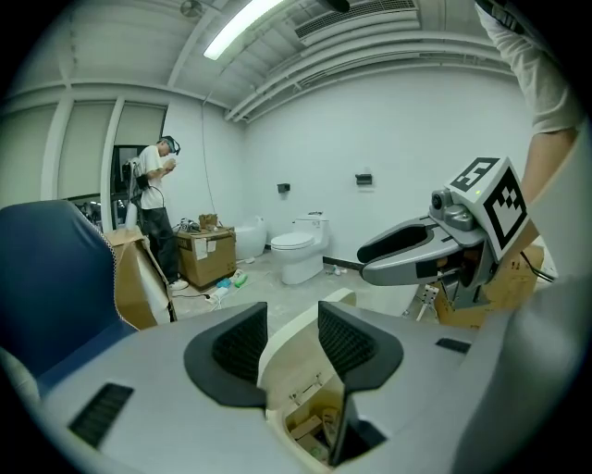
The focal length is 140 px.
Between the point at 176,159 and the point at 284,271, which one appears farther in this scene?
the point at 176,159

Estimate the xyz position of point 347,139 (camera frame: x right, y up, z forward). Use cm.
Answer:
(65.9, 118.5, 149.4)

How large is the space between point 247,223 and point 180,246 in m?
1.23

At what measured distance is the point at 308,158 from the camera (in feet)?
6.06

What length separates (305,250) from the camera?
1.33 meters

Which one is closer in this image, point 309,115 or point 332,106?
point 332,106

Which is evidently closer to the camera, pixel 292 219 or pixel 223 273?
pixel 223 273

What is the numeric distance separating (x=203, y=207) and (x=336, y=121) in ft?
7.99

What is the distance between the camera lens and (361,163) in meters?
1.47

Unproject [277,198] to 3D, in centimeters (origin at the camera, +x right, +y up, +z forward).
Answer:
(-29.0, 60.0, 229.6)

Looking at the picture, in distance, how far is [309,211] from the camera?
1987 mm

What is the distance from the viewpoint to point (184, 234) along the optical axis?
1.10 meters

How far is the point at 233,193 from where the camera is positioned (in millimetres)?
2559

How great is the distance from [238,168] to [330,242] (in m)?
2.26

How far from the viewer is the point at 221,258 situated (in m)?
1.34

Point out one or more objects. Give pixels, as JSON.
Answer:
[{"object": "person", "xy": [153, 214]}]

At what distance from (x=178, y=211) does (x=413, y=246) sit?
8.616ft

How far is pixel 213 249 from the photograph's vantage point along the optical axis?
48.91 inches
